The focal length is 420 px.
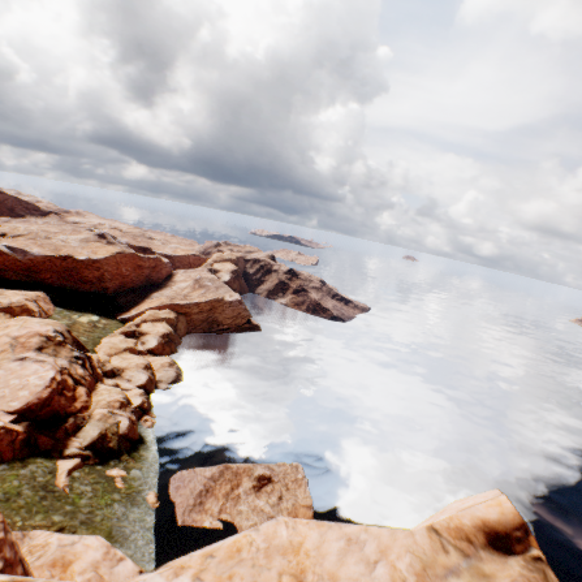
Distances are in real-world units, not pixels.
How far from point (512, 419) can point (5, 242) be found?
89.4m

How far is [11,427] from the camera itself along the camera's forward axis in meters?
35.8

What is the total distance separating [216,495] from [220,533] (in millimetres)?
3721

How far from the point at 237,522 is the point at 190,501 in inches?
183

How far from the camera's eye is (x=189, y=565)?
1012cm

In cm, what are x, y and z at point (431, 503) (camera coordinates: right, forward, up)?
(1535, 4315, -2325)

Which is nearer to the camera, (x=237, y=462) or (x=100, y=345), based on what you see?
(x=237, y=462)

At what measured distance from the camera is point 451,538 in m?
11.7

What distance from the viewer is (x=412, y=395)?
70.6 metres

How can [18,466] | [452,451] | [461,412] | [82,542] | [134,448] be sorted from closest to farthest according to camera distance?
[82,542]
[18,466]
[134,448]
[452,451]
[461,412]

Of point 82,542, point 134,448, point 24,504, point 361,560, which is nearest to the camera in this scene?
point 361,560

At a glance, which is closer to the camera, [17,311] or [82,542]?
[82,542]

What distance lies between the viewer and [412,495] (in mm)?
43945

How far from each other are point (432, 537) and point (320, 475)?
118 feet

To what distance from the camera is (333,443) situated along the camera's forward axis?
5150 cm

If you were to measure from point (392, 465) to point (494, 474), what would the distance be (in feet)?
45.7

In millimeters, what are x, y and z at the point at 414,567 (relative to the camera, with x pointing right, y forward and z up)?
(3286, 10451, -7344)

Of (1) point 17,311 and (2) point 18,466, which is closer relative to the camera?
(2) point 18,466

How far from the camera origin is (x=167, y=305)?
76487 mm

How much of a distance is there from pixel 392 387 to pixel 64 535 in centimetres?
5701

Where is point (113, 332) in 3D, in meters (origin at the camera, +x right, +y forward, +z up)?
(-28.45, 69.52, -7.18)

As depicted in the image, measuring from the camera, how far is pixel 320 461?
47.3 metres

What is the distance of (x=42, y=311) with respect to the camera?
64.4 meters
